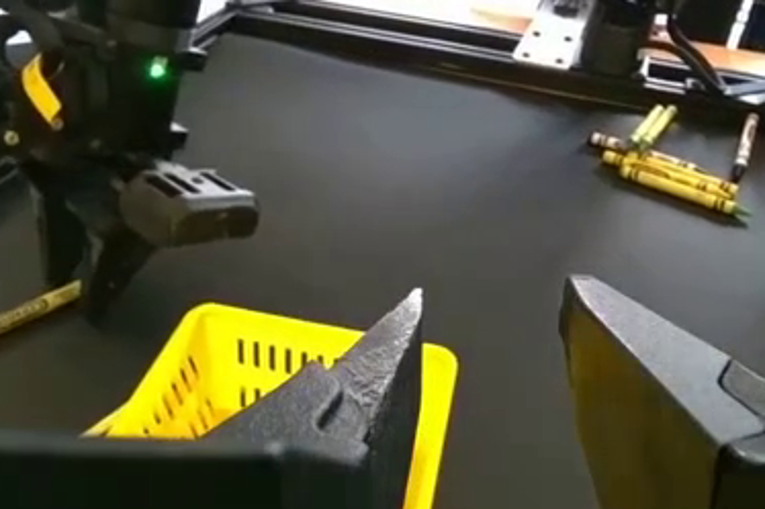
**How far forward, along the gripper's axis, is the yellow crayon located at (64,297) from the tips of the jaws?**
Approximately 211 mm.

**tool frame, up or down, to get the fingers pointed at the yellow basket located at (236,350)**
Down.

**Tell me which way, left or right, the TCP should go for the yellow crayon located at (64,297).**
Left.

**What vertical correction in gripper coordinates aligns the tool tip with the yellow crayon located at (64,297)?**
Down 114 mm.

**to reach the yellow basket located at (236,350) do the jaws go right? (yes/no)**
No

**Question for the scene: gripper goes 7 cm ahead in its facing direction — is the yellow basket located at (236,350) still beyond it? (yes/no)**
Yes

